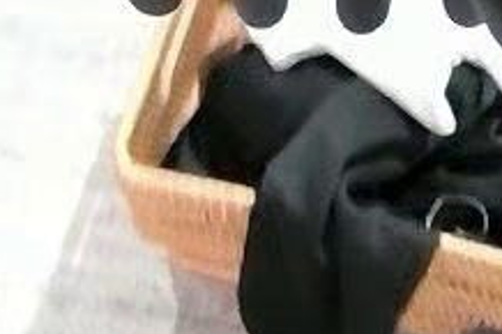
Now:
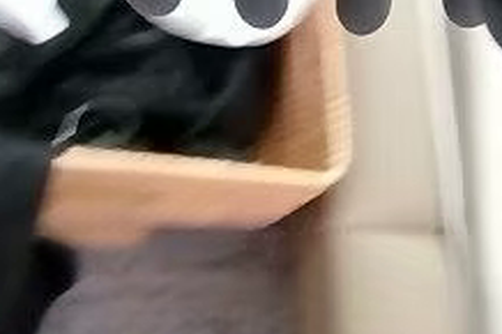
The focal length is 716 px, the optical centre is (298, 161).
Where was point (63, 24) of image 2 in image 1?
[453, 119]
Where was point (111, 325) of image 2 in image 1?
out of view
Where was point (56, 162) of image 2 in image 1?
[437, 246]
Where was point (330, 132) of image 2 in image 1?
out of view
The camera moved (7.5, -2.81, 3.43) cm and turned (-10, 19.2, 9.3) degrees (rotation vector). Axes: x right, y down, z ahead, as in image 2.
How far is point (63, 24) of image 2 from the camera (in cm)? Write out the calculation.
In image 1: (453, 119)
Lens distortion: small
With the camera's turn undone = (453, 119) rotated by (10, -19.2, -9.3) degrees = (192, -14)
Parallax in x = 192 - 63 = 129 px
Pixels from centre = 192 - 298 = -106 px
Depth = (focal length × move right - pixels from centre × move ahead) / parallax = (716 × 7.5 - (-106) × 3.43) / 129 = (5370 - (-363.58)) / 129 = 5733.58 / 129 = 44.4 cm
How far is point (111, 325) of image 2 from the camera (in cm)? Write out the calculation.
In image 1: out of view, so can't triangulate
Depth by eye ≈ 61.0 cm
